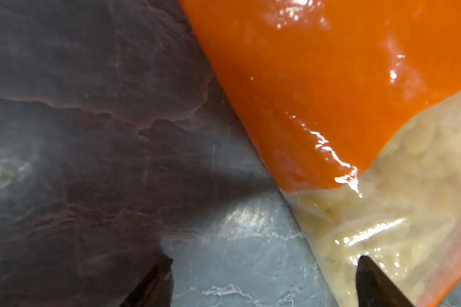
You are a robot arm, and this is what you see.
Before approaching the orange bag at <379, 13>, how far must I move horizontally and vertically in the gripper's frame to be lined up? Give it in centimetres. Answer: It's 3.8 centimetres right and 8.0 centimetres up in the gripper's frame.
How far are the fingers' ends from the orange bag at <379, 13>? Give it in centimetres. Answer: It measures 9.3 centimetres.
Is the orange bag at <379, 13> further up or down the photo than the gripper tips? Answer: In the photo, the orange bag at <379, 13> appears further up.
